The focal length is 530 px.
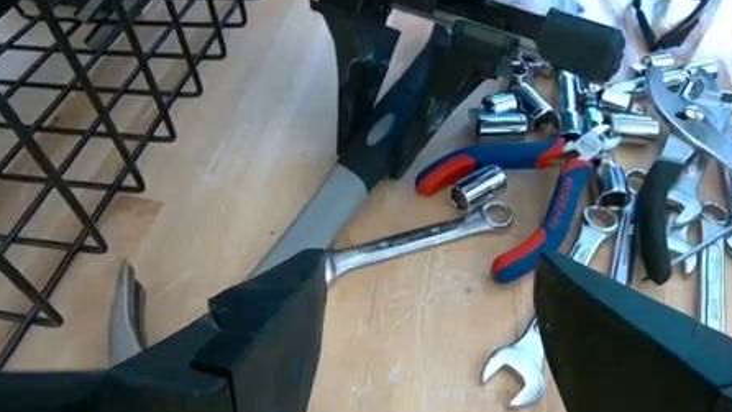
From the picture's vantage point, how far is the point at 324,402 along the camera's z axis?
0.677 feet

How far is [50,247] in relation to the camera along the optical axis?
0.801 ft

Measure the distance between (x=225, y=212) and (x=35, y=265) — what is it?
0.087 meters

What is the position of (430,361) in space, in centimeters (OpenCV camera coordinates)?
(2.6, 6.3, 21.8)

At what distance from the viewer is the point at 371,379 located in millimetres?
213

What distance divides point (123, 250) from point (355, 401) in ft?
0.416

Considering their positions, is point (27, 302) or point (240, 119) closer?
point (27, 302)

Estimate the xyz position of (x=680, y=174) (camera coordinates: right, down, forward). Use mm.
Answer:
(161, -16, 269)

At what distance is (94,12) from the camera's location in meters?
0.328

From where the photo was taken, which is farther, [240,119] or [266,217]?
[240,119]

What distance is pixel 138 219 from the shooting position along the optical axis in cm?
25.6

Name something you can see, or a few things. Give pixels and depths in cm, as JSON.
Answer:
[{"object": "hammer", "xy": [315, 220], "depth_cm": 24.4}]

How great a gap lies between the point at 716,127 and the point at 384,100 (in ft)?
0.599

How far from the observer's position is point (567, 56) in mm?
212

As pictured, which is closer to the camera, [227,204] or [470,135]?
[227,204]

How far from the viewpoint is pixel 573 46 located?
210 mm

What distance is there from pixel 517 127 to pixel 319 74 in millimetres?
125

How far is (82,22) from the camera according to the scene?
0.325 meters
